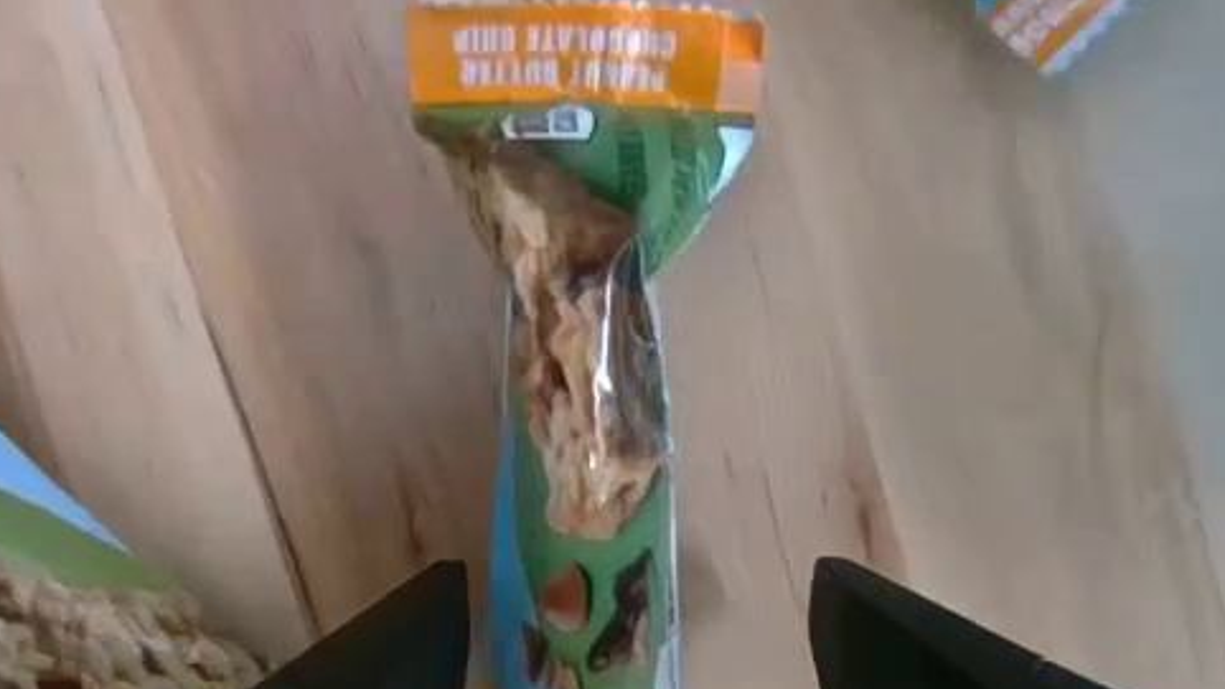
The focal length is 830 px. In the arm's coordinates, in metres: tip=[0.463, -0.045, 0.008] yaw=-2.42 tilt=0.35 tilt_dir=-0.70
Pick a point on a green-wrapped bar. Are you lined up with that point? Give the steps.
Green-wrapped bar: at (588, 474)
Going straight down, the gripper lands at: (643, 587)
Offset right in the picture ≈ -0.007 m
Offset up in the picture ≈ 0.016 m
Picture right, in the arm's axes = (cos(yaw), sin(yaw)) = (cos(-2.42), sin(-2.42)) = (-0.751, -0.661)
Picture up, in the arm's axes = (-sin(yaw), cos(yaw)) = (0.661, -0.751)
Move = offset right · picture right + offset up · picture up = -0.007 · (-0.751, -0.661) + 0.016 · (0.661, -0.751) = (0.016, -0.007) m
Target = tip + move = (0.463, -0.045) + (0.016, -0.007) = (0.479, -0.052) m
Distance to move = √(0.016² + (-0.007)²) = 0.017 m
Lined up (within 0.02 m)? 0.017 < 0.02, so yes
